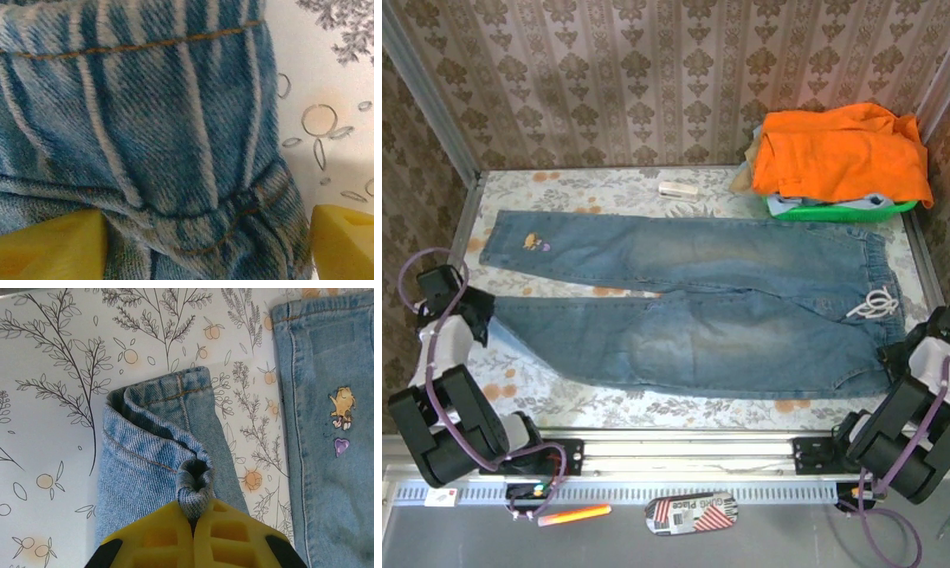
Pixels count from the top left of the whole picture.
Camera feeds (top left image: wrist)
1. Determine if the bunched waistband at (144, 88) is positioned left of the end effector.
yep
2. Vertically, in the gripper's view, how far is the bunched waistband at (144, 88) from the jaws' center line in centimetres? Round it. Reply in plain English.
It's 4 cm up.
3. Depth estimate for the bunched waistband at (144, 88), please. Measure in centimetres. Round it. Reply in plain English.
7 cm.
